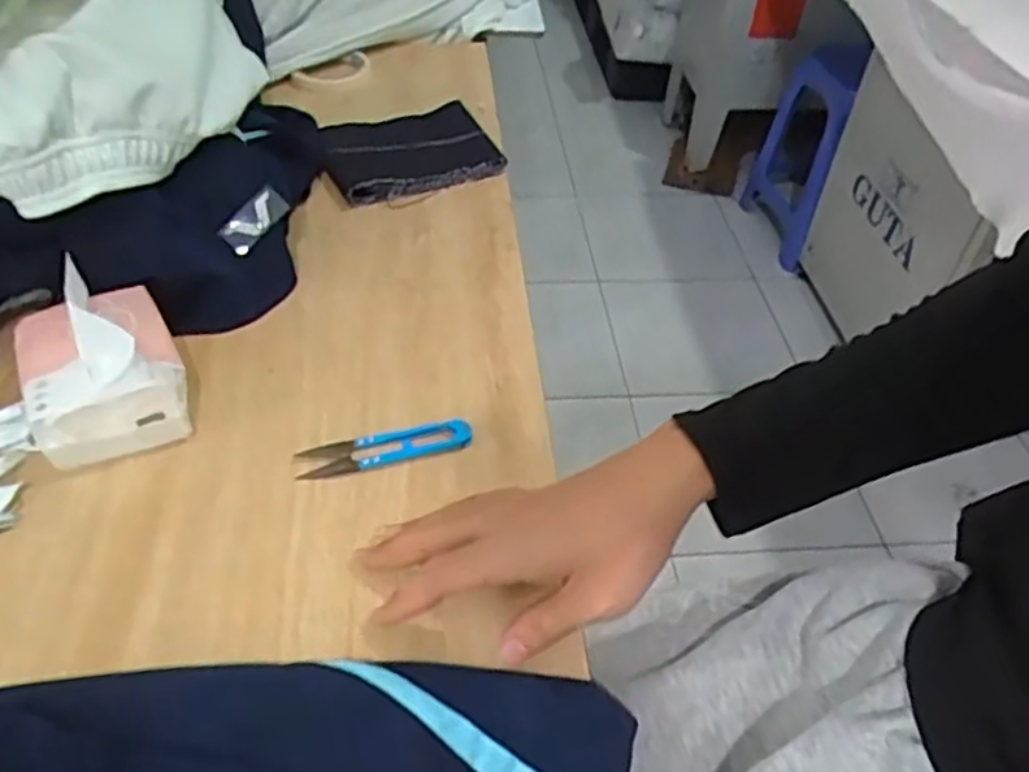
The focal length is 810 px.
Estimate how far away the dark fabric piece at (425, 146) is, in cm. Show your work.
Opposite edges: (324, 170), (489, 137)
Actual size ≈ 16.9 cm
Size in pixels = √((489 - 324)² + (170 - 137)²) = 168 px
Distance = focal length × actual size / size in pixels = 810 × 16.9 / 168 = 81.5 cm
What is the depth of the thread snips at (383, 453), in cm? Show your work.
Opposite edges: (299, 474), (473, 436)
Actual size ≈ 12.3 cm
Size in pixels = √((473 - 299)² + (474 - 436)²) = 178 px
Distance = focal length × actual size / size in pixels = 810 × 12.3 / 178 = 56.0 cm
